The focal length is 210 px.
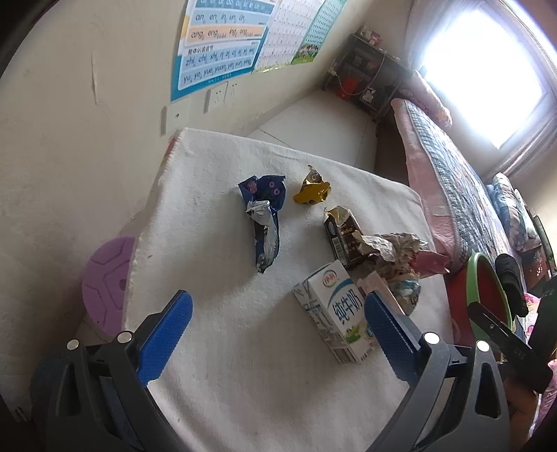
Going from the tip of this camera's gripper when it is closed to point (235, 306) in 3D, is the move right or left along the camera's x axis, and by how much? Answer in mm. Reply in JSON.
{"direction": "left", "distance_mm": 43}

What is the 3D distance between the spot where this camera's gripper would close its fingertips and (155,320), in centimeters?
7.6

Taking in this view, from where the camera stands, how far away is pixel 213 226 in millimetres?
234

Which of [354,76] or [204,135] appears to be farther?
[354,76]

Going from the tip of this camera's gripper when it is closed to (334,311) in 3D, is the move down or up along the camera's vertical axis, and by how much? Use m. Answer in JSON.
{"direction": "down", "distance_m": 0.041}

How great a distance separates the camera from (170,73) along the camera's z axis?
323mm

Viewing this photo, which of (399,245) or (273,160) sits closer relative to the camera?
(399,245)

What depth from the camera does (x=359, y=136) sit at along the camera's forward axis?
149.0cm

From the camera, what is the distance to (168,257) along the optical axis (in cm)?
19.7

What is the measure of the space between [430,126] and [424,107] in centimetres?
64.5

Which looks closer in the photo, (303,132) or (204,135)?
(204,135)

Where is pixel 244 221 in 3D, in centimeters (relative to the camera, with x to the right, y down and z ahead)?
(-4.1, -1.5, 25.2)

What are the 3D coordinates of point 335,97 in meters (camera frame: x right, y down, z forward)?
(0.575, -1.373, 1.782)

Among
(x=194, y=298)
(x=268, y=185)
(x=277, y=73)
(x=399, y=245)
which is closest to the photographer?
(x=194, y=298)

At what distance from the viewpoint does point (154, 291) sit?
17.6 centimetres

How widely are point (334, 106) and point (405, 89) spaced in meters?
0.767

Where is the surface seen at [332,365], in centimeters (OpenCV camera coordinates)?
(6.1, 14.9, 20.4)

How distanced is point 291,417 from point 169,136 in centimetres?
64.3

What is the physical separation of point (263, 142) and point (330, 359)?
330 millimetres

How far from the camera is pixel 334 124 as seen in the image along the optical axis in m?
1.430

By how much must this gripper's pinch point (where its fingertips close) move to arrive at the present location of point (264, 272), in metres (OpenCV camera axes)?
(-0.015, 0.007, 0.101)

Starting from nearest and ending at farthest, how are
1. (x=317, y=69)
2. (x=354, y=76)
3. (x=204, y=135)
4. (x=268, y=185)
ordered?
(x=268, y=185) → (x=204, y=135) → (x=317, y=69) → (x=354, y=76)

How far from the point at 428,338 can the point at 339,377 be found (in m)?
0.189

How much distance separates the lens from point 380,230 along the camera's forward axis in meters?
0.336

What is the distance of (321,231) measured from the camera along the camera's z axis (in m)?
0.287

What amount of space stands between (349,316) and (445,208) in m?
0.495

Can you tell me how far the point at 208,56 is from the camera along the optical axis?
1.248 feet
